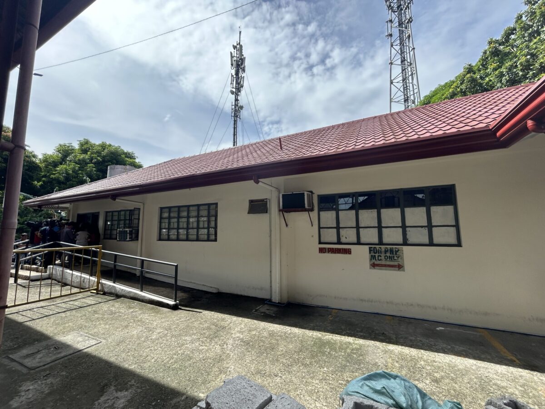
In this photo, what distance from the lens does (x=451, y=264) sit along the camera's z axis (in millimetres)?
4078

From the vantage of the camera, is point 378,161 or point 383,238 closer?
point 378,161

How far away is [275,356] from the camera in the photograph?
3.07 meters

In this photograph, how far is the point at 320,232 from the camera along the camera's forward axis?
16.8 feet

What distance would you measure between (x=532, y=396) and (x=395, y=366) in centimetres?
123

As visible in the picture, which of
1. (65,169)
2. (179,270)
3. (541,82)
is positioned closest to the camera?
(541,82)

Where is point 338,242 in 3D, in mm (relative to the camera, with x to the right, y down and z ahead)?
(1411, 820, 4914)

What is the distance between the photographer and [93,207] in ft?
32.3

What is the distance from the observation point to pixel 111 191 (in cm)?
688

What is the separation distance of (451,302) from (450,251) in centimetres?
89

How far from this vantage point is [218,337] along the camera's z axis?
3598 mm

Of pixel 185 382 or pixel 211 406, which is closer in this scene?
pixel 211 406

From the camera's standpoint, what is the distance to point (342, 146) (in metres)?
4.41

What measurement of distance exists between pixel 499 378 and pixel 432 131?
335 centimetres

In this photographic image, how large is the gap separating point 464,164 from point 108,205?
36.9 feet

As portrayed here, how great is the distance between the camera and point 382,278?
4.50m

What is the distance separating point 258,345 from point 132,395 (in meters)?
1.58

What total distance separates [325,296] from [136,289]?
15.1ft

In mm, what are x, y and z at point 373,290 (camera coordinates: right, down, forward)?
(1993, 1696, 4559)

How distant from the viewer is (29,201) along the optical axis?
9555 mm

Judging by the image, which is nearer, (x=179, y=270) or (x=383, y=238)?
(x=383, y=238)

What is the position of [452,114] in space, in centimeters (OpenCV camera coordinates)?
(368, -184, 471)

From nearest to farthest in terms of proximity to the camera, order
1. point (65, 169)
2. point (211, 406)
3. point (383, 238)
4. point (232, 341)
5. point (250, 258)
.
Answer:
point (211, 406) → point (232, 341) → point (383, 238) → point (250, 258) → point (65, 169)
